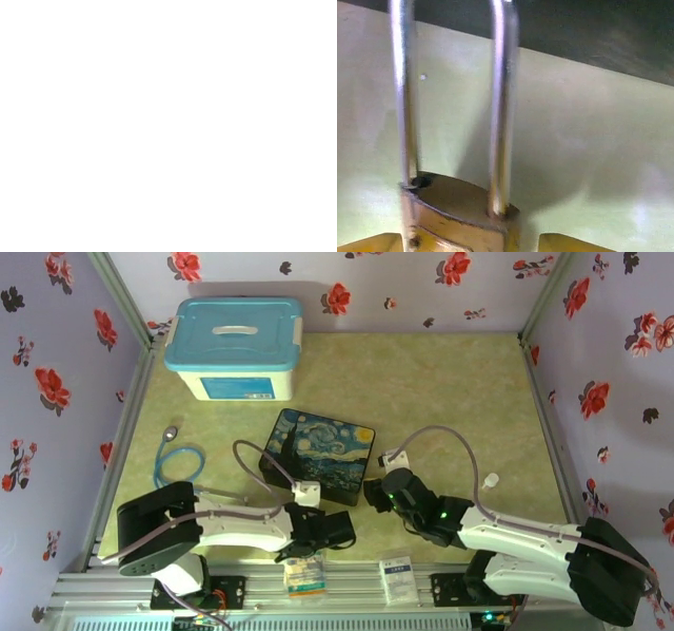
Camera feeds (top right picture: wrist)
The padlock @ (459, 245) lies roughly 1 cm from the fingertips.
